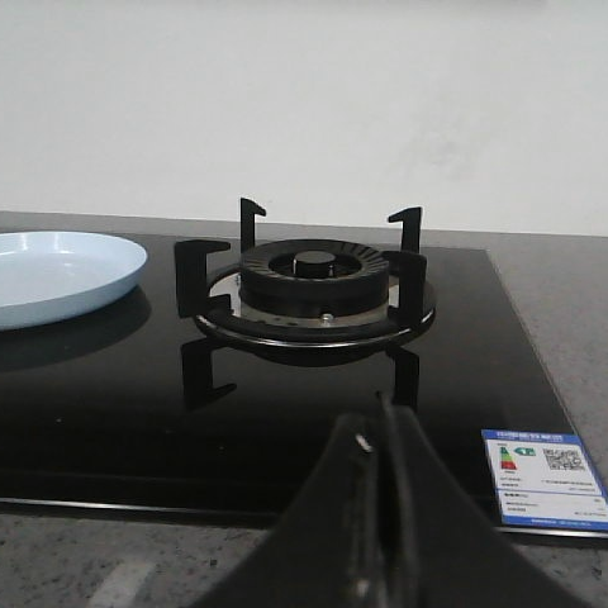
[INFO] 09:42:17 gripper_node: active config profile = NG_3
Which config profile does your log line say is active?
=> NG_3
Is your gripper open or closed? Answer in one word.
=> Closed
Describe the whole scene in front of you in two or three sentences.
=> I'm looking across a glossy black gas cooktop set in a speckled grey counter, with a round burner and its black pan supports near the middle. A pale blue round dish sits on the left, and a blue and white label with a QR code is stuck at the front right corner. Behind it all is a plain white wall, and the dark tips of my gripper reach in from the bottom.
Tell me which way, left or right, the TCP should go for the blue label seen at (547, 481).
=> right
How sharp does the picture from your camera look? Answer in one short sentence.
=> The burner is fairly clear, but the gripper close to the camera is blurry.
